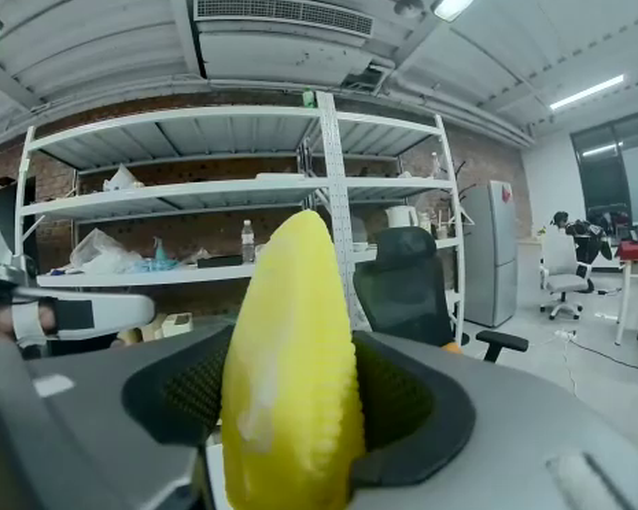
Give the depth of point [265, 195] relative to the camera. Give it in feet.
Answer: Somewhere near 3.9 ft.
how far the black office chair near [410, 280] from point [472, 148]
Give it in feet.
Answer: I'd say 9.0 ft.
Which is farther away in this picture, point [279, 200] or the black office chair near [410, 280]?
Answer: point [279, 200]
Of point [122, 155] and point [472, 318], which has the smaller depth?
Answer: It looks like point [122, 155] is nearer.
Can you tell me which is farther away, point [472, 148] or point [364, 137]?
Answer: Point [472, 148].
